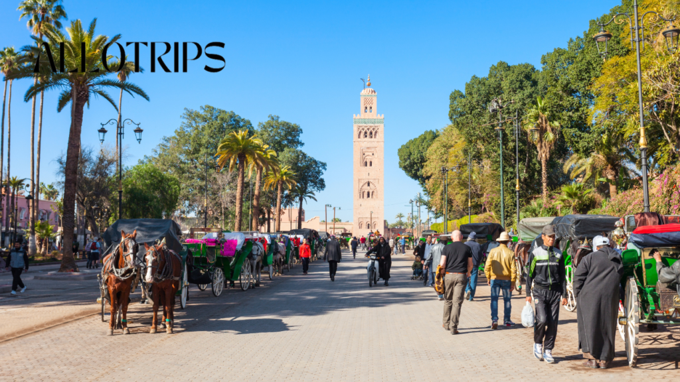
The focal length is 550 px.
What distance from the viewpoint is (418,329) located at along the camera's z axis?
32.5 feet

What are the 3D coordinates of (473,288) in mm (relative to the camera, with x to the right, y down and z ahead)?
(3618, 2644, 14844)

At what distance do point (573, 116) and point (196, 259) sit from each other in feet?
105

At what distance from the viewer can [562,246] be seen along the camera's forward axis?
603 inches

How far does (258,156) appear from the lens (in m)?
42.4

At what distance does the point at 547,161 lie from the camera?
150 feet

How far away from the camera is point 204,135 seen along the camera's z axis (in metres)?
65.6

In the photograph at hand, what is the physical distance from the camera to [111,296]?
30.8ft

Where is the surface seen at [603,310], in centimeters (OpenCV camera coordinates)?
(324, 148, 672)

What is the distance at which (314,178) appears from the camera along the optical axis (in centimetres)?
7662

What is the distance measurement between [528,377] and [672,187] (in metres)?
20.3

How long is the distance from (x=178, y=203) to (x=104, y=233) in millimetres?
55044

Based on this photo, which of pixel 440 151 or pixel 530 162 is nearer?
pixel 530 162

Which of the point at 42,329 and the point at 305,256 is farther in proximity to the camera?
the point at 305,256

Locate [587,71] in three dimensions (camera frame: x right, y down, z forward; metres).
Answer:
(16.26, -7.88, 35.91)

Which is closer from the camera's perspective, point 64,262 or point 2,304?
point 2,304

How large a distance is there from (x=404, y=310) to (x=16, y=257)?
37.6 ft

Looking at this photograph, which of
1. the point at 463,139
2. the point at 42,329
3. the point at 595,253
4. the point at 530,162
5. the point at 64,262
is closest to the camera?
the point at 595,253

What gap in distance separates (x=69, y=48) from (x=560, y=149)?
38.8 metres

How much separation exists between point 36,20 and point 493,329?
136 ft

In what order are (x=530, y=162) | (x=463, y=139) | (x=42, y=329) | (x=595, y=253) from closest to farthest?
1. (x=595, y=253)
2. (x=42, y=329)
3. (x=530, y=162)
4. (x=463, y=139)

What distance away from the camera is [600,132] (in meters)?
35.4

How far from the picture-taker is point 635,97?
25.1 metres
